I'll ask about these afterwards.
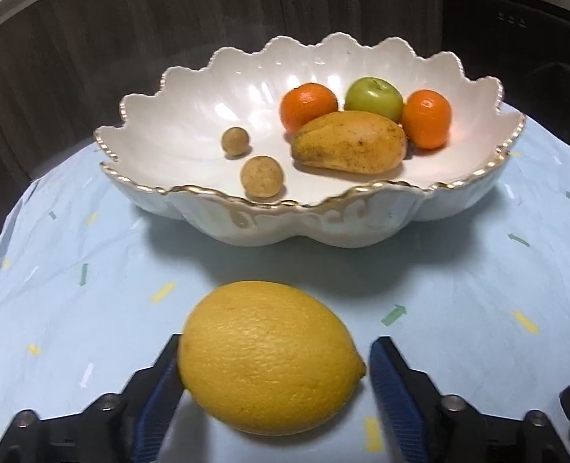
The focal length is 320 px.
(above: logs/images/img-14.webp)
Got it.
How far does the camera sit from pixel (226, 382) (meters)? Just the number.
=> 0.080
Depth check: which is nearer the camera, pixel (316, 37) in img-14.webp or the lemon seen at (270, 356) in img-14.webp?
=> lemon seen at (270, 356) in img-14.webp
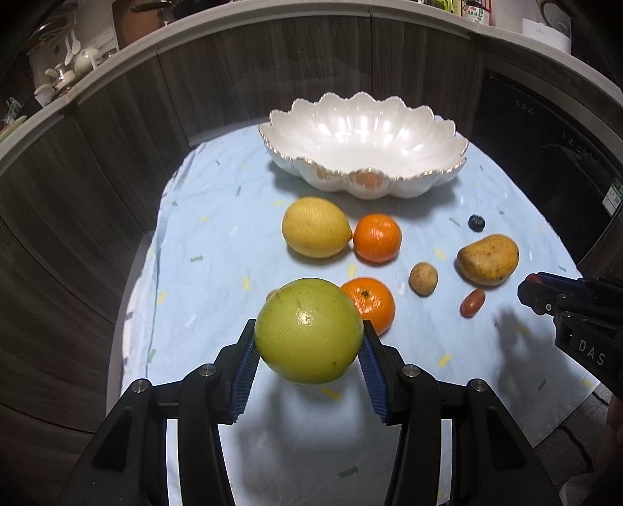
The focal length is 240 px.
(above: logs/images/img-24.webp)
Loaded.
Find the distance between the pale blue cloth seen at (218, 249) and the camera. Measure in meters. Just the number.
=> 0.242
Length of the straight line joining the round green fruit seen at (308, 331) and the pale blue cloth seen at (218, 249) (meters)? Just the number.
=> 0.190
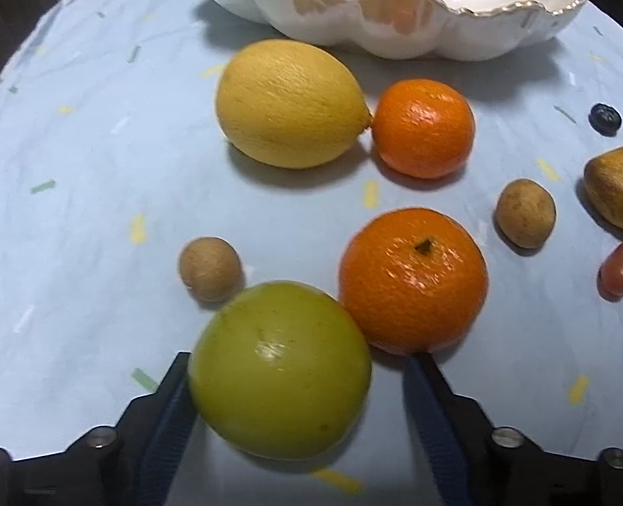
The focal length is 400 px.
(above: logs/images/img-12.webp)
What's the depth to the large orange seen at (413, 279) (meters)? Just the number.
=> 0.106
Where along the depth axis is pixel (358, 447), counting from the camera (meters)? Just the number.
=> 0.114
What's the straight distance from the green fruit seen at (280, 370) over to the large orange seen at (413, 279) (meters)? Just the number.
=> 0.045
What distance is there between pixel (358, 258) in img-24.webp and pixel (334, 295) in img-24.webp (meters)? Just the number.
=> 0.135
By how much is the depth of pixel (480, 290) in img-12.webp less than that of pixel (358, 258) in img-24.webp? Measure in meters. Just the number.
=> 0.112
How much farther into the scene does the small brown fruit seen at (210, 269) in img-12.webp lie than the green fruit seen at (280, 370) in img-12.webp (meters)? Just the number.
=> 0.044
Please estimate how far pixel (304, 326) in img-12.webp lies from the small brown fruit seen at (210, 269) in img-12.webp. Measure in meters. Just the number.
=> 0.051
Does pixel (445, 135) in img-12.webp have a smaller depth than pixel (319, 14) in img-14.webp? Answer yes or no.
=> yes
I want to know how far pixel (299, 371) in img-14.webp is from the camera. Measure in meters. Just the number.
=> 0.080
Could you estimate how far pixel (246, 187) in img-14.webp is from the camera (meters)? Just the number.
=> 0.191
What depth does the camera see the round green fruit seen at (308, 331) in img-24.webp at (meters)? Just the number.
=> 0.083
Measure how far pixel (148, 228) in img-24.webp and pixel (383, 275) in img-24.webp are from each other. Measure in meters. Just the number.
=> 1.018
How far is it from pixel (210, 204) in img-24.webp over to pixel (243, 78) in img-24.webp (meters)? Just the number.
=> 0.484
